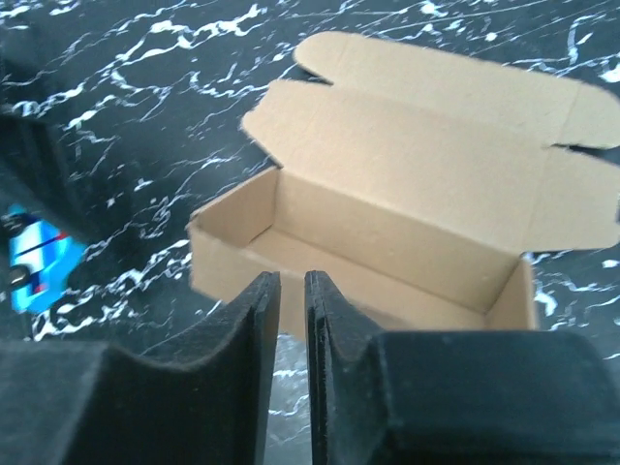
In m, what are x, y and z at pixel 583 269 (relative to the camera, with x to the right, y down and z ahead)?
(0.182, 0.022, 0.251)

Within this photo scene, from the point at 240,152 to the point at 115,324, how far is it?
177mm

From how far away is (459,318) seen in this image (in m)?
0.261

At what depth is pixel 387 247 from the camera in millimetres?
268

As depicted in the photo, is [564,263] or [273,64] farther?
[273,64]

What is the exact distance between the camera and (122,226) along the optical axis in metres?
0.332

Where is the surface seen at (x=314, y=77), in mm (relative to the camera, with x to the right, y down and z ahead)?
(3, -134, 322)

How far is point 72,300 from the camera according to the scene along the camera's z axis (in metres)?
0.329

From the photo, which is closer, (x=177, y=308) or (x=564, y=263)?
(x=564, y=263)

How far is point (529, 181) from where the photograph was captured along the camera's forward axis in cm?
26.2

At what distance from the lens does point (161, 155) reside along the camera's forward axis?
13.30 inches

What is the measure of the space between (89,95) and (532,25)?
0.396m

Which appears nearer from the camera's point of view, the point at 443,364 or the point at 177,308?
the point at 443,364

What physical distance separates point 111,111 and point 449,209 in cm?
31.7

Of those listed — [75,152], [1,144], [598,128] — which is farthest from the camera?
[75,152]

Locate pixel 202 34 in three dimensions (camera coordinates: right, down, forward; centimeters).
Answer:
(-10.1, -18.9, 35.4)

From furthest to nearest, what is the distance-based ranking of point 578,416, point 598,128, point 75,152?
point 75,152, point 598,128, point 578,416

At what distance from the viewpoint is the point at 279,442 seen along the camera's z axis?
0.270m

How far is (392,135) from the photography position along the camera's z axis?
0.943 ft

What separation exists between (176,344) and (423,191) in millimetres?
220

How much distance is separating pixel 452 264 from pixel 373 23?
21.3 cm

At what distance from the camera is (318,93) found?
31.1 centimetres

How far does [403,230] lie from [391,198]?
0.023 m
